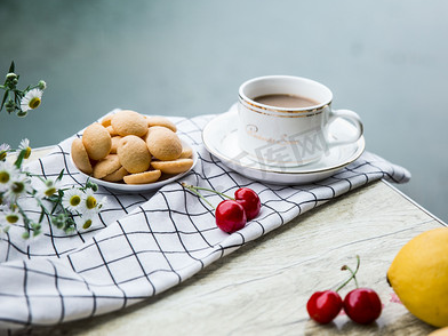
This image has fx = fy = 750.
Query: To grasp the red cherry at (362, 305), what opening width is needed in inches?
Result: 1.0 inches
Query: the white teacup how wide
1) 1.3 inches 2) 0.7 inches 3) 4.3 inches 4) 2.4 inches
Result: 3
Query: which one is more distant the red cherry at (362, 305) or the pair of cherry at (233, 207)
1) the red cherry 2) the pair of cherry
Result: 2
